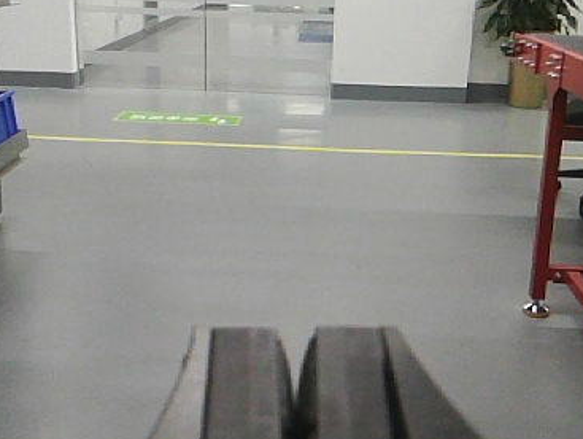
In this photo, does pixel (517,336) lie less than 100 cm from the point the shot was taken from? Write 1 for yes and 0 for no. 0
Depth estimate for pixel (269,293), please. 240 cm
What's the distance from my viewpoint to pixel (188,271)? 256 cm
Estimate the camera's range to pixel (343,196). 335 cm
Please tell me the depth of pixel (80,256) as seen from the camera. 265 cm
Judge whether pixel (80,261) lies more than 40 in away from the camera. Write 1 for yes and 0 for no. 1
